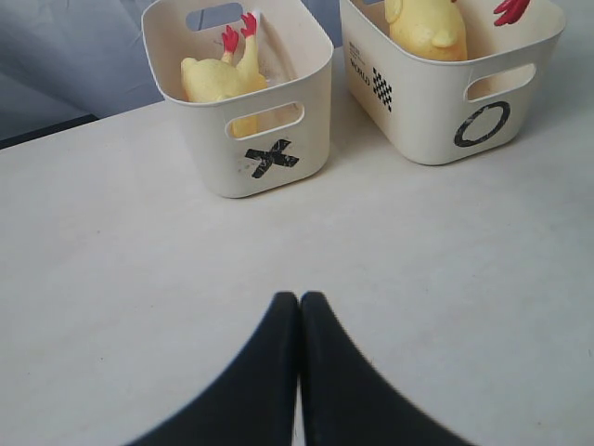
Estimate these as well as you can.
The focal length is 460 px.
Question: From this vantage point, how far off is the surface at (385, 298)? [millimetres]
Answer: 425 mm.

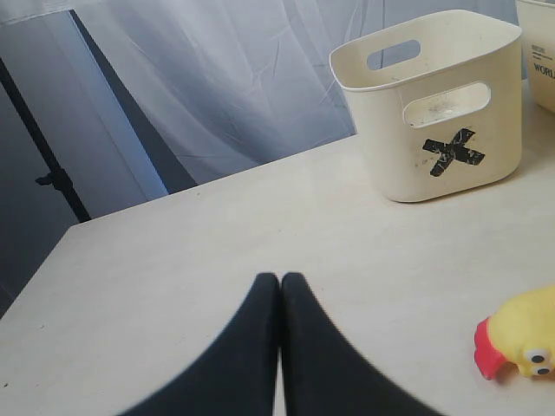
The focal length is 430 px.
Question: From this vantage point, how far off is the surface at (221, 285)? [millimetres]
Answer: 461 mm.

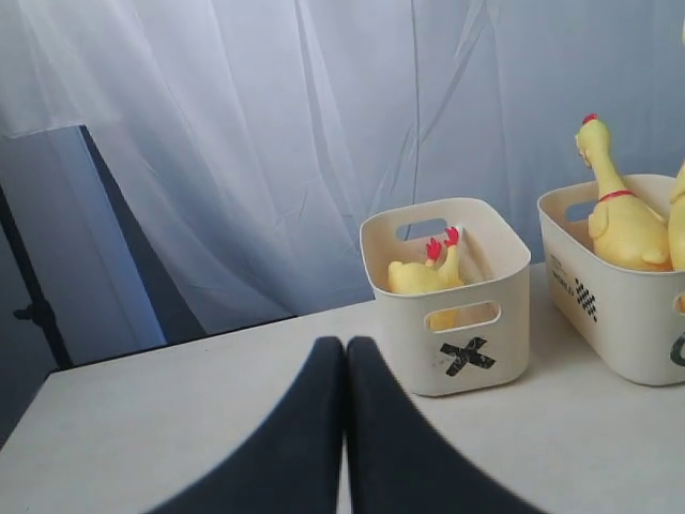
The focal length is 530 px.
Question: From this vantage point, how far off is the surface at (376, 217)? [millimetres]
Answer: 744 mm.

